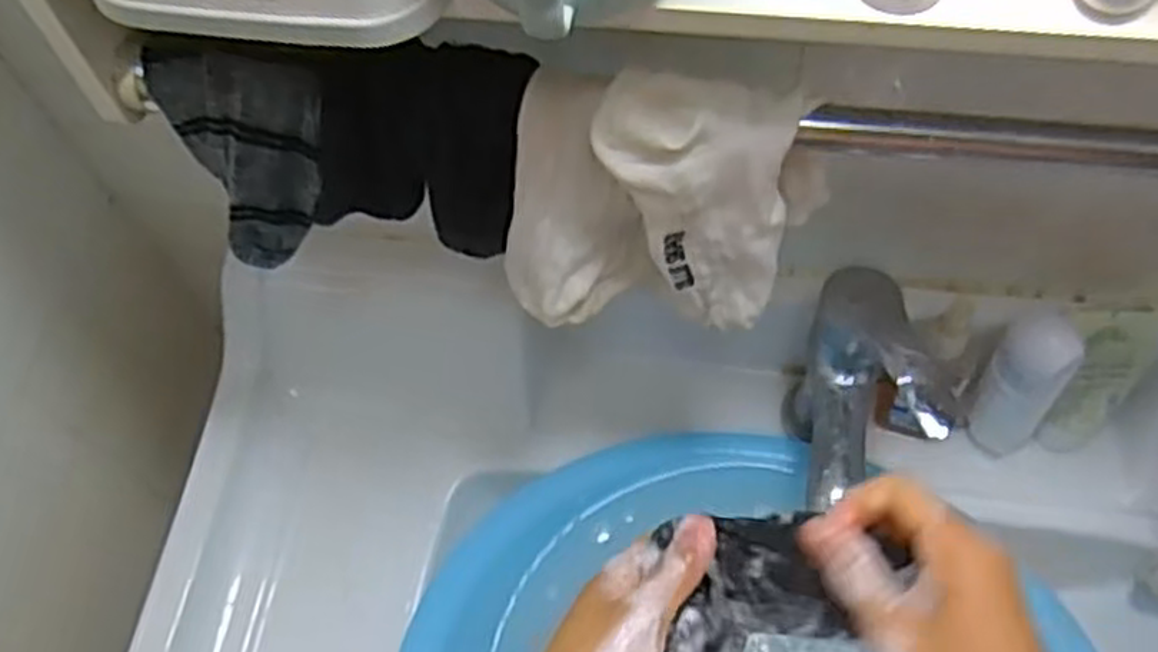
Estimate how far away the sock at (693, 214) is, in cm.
43.3
